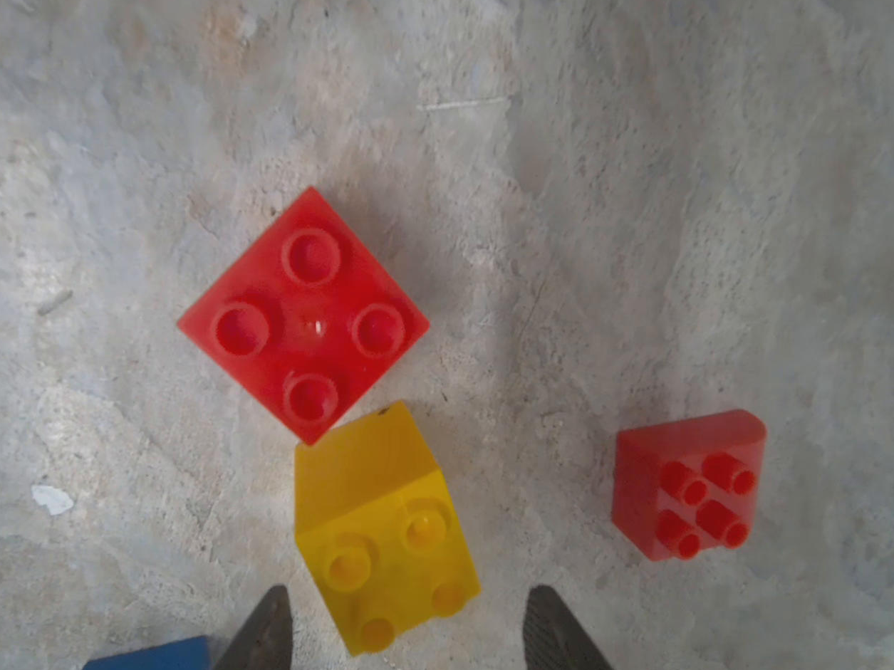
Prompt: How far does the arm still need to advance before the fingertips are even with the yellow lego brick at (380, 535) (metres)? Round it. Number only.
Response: 0.01

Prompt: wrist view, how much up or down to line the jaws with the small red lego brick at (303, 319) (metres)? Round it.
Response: up by 0.05

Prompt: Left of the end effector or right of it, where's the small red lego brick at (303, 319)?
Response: left

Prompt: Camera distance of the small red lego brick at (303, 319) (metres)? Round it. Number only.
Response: 0.09

